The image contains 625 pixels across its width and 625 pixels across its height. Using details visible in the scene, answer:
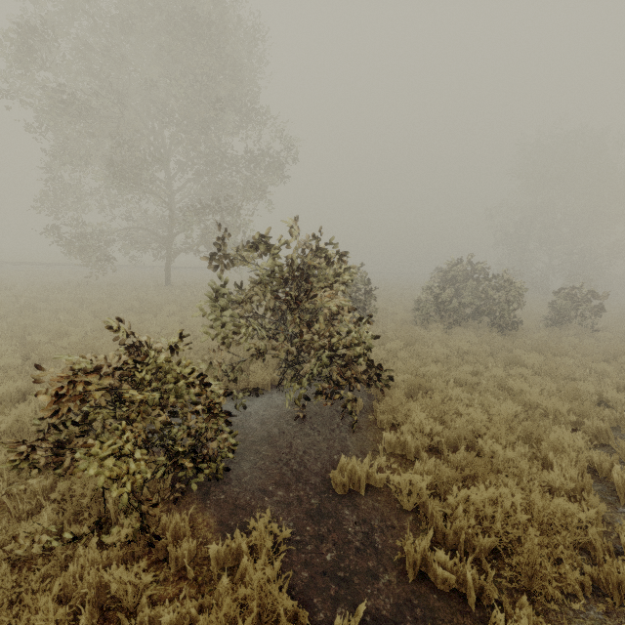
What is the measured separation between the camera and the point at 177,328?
10.3 metres

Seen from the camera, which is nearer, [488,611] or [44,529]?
[488,611]

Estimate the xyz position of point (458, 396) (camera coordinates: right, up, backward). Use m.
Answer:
(3.26, -1.88, -6.97)

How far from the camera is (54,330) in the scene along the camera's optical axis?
9.09 m

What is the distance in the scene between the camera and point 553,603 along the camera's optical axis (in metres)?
2.84

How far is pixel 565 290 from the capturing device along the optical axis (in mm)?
15695

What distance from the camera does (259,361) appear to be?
802 cm

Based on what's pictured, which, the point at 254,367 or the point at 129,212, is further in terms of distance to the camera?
the point at 129,212

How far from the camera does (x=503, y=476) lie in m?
4.44

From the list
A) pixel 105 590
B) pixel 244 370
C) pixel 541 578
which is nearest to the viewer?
pixel 105 590

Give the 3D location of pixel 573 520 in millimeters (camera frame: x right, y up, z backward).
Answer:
(2874, -2293, -3438)

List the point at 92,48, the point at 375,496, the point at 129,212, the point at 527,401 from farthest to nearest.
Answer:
the point at 129,212 → the point at 92,48 → the point at 527,401 → the point at 375,496

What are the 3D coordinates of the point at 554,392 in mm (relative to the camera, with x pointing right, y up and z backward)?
(5864, -1931, -7582)

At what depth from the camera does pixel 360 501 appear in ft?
14.0

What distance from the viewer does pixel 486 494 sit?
3770 millimetres

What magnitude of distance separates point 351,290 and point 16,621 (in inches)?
420

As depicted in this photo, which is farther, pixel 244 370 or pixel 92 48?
pixel 92 48

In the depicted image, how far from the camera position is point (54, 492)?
156 inches

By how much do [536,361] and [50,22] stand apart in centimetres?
2586

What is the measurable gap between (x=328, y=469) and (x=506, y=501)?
7.77 ft

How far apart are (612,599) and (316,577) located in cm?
290
